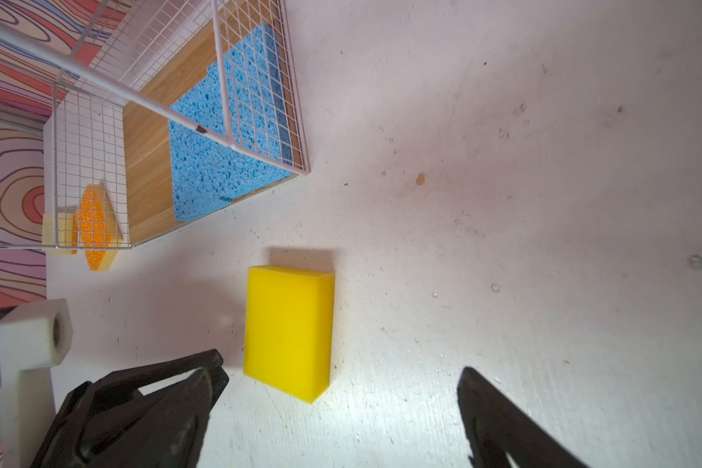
Someone says the orange sponge at (99, 233) is nearer to the camera than the yellow sponge at (289, 296). Are they right?
A: yes
B: no
B
If a bug swapped left and right in a detector, which object would it wrongly call the right one, the yellow sponge at (289, 296) or the orange sponge at (99, 233)?
A: the orange sponge
B: the yellow sponge
A
With the camera looking straight north, which compass direction, west or east, leads from the orange sponge at (99, 233) toward the yellow sponge at (289, 296)?
A: west
B: east
B
